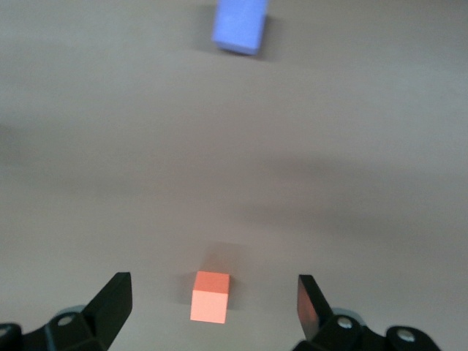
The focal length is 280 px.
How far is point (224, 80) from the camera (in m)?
0.438
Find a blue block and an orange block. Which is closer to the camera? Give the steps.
Blue block: pixel (239, 20), depth ≈ 36.1 cm
Orange block: pixel (210, 294), depth ≈ 48.5 cm
Comparison: 36.1 < 48.5
Answer: blue block
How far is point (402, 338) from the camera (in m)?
0.093
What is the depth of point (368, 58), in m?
0.427
